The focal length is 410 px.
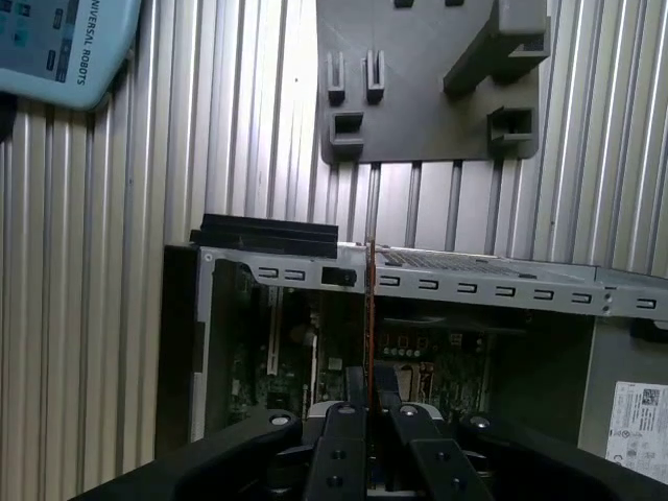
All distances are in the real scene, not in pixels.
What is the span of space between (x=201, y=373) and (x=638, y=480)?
8.54 inches

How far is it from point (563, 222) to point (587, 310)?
19.5cm

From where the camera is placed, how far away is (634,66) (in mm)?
389

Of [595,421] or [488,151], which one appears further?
[488,151]

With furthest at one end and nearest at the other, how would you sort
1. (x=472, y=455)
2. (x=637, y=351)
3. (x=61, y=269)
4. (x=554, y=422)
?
(x=61, y=269) > (x=554, y=422) > (x=637, y=351) > (x=472, y=455)

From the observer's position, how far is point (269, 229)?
0.263 metres

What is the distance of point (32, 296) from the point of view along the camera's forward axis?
16.10 inches

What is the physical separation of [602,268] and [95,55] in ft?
1.653

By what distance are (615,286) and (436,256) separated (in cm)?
14.1

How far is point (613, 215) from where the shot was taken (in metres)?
0.400

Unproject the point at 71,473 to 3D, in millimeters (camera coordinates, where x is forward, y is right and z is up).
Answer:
(424, -274, -227)

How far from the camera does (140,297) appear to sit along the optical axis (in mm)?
407

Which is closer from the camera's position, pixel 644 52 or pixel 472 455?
pixel 472 455

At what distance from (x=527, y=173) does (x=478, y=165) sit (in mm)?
49

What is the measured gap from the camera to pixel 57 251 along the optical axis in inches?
15.92

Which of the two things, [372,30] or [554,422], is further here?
[372,30]

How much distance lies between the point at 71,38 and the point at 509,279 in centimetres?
41.1

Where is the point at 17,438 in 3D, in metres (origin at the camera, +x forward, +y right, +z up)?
(0.423, -0.329, -0.191)

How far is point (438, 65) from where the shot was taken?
0.382 metres

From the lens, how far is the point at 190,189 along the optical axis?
1.308ft

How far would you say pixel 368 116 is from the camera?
1.268ft

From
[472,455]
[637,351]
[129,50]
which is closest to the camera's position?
[472,455]

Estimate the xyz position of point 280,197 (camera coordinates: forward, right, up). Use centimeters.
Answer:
(39.9, -5.3, 5.5)
